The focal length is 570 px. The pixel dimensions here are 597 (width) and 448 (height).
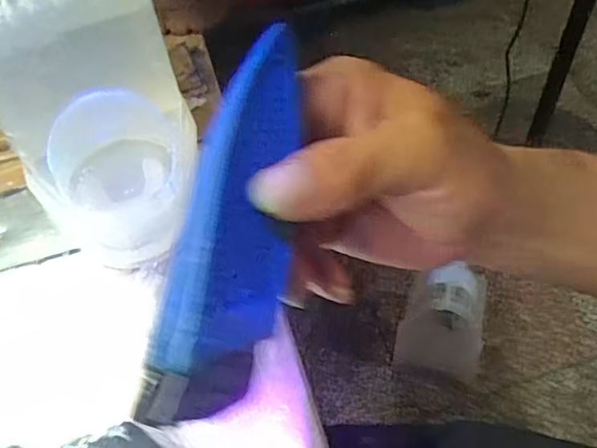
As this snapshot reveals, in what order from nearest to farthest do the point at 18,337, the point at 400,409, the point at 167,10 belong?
1. the point at 18,337
2. the point at 167,10
3. the point at 400,409

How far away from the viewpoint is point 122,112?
1.333 feet

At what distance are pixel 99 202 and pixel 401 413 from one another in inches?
32.21

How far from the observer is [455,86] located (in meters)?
1.517

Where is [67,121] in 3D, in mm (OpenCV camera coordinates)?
(-160, -71, 391)

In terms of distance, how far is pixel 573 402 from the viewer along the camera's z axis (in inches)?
40.15

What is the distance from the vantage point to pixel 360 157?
0.192m

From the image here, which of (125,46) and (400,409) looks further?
(400,409)

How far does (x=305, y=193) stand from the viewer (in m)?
0.183

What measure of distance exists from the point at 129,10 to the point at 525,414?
3.168 ft

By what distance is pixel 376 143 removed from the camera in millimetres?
195

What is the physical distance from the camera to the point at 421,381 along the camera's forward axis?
3.503ft

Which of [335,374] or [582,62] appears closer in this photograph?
[335,374]

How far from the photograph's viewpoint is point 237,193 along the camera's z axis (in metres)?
0.181

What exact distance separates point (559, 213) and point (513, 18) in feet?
4.780

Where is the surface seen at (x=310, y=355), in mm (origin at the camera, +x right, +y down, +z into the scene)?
(24, 253, 1090)

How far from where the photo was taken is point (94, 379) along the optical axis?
0.405m

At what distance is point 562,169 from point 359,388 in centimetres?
88.9

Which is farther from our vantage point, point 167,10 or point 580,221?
point 167,10

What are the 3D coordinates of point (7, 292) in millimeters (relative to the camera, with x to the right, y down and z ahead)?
(-220, 52, 428)

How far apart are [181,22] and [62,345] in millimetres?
350

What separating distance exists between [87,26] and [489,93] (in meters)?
1.266

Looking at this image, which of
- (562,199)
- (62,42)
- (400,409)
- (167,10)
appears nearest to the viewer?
(562,199)
